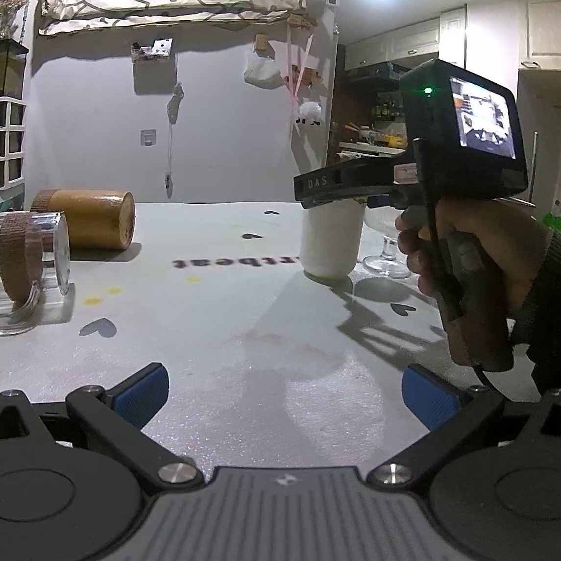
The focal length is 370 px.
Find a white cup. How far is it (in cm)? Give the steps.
Position in the image: (333, 226)
Opposite edges: (301, 236), (359, 240)
Apparent span = √((359 − 301)² + (240 − 236)²) = 58 px
True span ≈ 5.9 cm
Depth = focal length × true span ÷ apparent span = 370 × 5.9 ÷ 58 = 37.6 cm
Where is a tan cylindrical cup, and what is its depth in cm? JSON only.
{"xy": [99, 217], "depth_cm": 36.3}
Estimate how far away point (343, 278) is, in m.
0.380
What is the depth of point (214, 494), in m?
0.055
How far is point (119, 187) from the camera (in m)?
1.164
